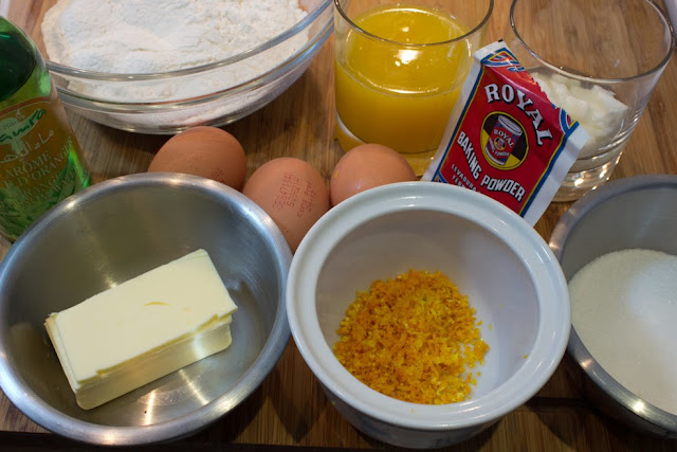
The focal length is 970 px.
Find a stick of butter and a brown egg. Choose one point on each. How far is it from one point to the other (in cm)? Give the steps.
Stick of butter: pixel (142, 328), depth ~ 52.7 cm
Brown egg: pixel (203, 156), depth ~ 57.7 cm
Difference in the image plane ~ 10.1 cm
Depth difference = 57.7 - 52.7 = 5.0 cm
Straight-line distance = sqrt(difference in the image plane**2 + depth difference**2) = sqrt(10.1**2 + 5.0**2) = 11.3 cm
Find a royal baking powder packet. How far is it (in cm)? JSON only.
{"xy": [506, 137], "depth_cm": 54.4}
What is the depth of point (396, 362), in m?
0.512
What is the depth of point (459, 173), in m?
0.582
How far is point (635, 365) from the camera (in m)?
0.529
